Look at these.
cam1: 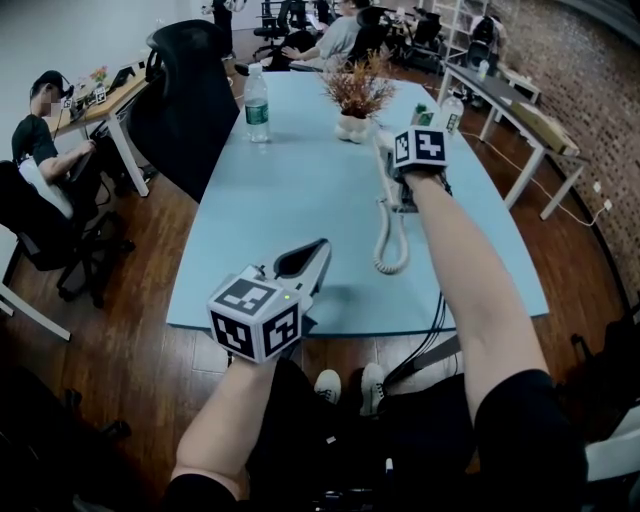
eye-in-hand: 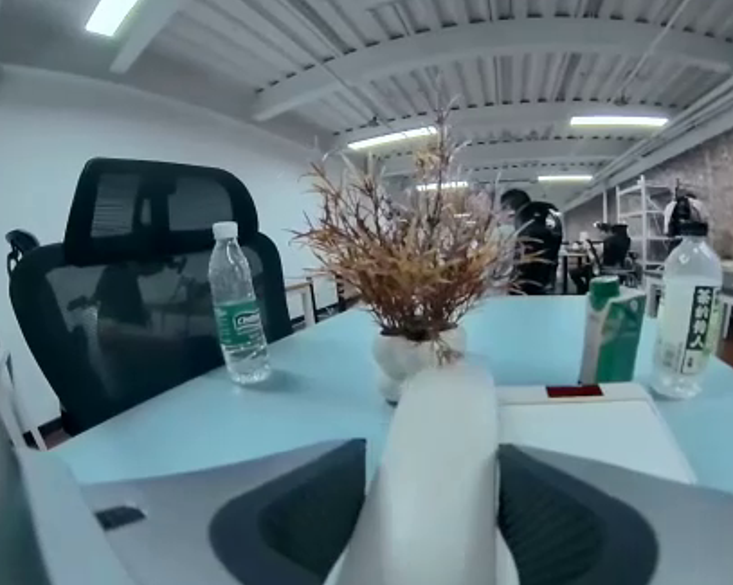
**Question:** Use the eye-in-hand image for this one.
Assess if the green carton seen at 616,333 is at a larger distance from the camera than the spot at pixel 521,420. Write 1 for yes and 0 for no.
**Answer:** 1

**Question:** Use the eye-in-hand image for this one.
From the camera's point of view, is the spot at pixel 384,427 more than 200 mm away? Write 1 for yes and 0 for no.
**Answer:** 1

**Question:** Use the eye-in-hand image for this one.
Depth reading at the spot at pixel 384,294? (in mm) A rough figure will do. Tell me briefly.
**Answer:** Somewhere near 213 mm.

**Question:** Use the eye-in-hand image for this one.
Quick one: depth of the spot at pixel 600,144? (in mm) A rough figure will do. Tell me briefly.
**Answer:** The camera is 3431 mm from the spot at pixel 600,144.

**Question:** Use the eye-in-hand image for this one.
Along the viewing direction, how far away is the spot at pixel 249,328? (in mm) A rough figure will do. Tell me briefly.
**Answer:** Close to 399 mm.

